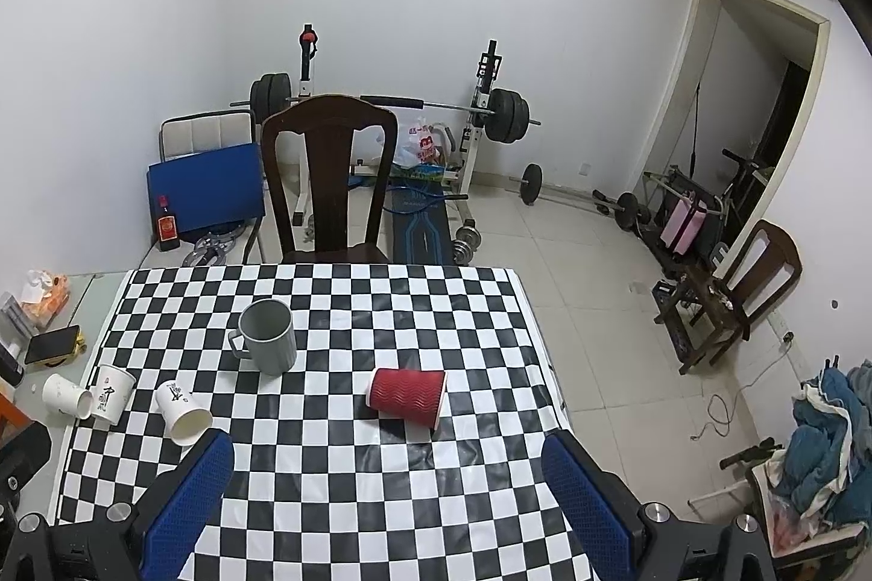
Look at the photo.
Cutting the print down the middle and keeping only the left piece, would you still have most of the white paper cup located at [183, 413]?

yes

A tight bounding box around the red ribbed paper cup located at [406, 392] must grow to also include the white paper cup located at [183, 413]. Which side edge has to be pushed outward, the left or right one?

left

